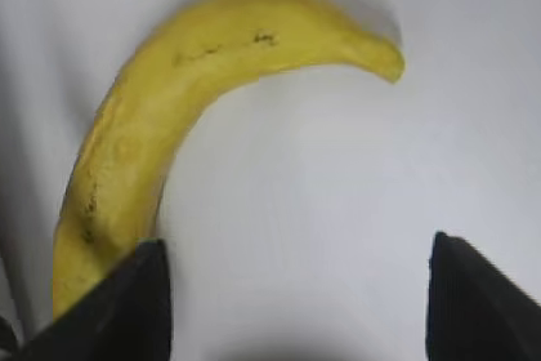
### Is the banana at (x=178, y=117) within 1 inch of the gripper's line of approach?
nope

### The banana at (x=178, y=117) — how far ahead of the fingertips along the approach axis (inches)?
4.5 inches

